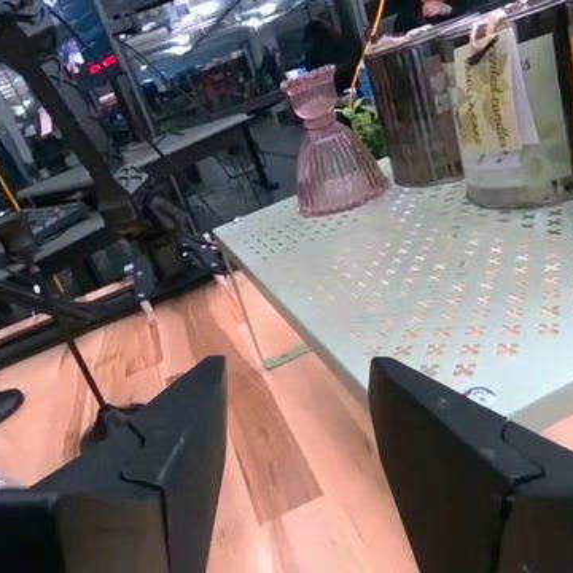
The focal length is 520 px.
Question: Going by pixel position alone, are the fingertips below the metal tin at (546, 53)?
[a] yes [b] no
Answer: a

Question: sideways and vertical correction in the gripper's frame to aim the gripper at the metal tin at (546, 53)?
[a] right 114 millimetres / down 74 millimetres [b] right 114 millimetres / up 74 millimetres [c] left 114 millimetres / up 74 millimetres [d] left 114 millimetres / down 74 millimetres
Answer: b

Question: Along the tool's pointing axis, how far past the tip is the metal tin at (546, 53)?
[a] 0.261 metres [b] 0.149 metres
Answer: b

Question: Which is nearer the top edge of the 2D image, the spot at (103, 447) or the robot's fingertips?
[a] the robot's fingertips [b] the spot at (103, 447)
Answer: a

